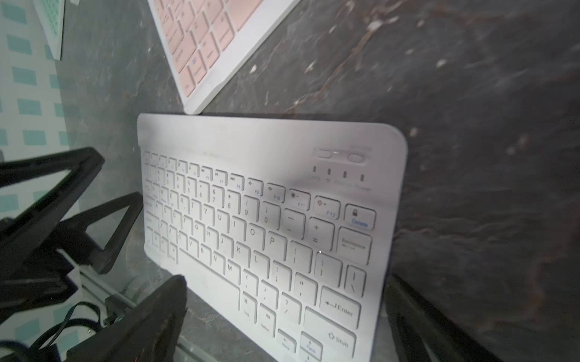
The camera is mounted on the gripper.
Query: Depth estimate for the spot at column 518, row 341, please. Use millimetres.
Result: about 76 millimetres
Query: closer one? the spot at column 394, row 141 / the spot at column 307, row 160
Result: the spot at column 394, row 141
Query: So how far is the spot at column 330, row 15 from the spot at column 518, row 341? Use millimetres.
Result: about 151 millimetres
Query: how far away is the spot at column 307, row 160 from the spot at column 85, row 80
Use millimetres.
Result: about 406 millimetres
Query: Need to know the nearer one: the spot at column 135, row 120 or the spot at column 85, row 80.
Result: the spot at column 135, row 120
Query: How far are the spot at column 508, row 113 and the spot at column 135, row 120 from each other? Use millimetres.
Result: about 307 millimetres
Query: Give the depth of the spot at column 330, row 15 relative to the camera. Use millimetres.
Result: about 103 millimetres
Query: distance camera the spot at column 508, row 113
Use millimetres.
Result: about 72 millimetres
